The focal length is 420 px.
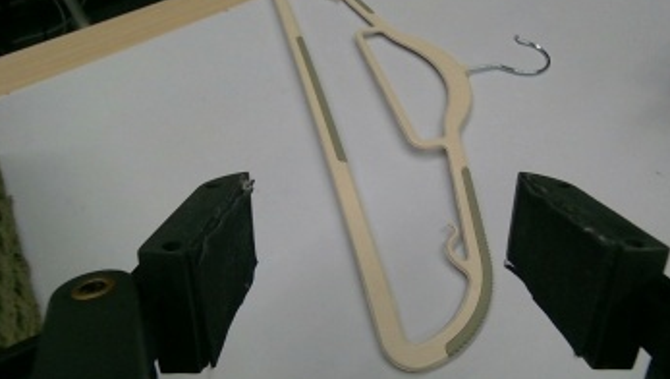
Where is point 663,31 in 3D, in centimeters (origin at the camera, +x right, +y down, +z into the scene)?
(30.8, -14.8, 37.8)

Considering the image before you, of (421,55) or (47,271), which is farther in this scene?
(421,55)

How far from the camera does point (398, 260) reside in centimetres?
23.3

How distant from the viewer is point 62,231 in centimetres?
25.3

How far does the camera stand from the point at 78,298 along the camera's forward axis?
70 mm

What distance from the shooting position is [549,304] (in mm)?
88

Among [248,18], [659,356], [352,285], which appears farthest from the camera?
[248,18]

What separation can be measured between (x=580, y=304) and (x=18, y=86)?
1.365ft

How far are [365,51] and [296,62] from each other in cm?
6.0

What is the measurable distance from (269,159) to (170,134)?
0.08 metres

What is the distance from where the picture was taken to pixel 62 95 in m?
0.34

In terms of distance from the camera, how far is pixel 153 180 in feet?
0.91

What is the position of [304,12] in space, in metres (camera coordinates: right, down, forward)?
(-0.029, -0.168, 0.405)

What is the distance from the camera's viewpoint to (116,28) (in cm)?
41.2

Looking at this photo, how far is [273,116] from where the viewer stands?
31.3 centimetres

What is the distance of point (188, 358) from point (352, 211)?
7.21 inches

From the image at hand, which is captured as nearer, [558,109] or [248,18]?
[558,109]

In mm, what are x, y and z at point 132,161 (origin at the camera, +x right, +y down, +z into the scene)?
(-136, -19, 288)

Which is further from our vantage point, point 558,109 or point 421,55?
point 421,55

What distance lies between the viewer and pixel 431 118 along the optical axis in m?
0.31

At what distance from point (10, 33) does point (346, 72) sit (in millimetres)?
1472

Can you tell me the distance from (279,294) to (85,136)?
19.2cm

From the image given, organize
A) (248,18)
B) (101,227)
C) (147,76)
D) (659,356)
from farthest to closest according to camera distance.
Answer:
(248,18) > (147,76) > (101,227) > (659,356)
